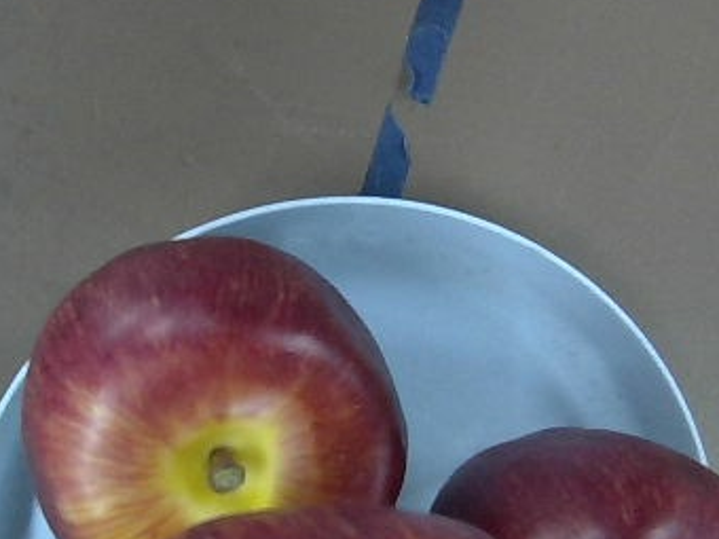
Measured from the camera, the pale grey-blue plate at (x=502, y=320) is 9.7 inches away.
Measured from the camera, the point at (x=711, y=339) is 10.3 inches away.
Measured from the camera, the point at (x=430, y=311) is 9.5 inches away.
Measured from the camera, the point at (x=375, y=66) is 9.6 inches away.
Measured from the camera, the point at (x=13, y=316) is 9.1 inches away.
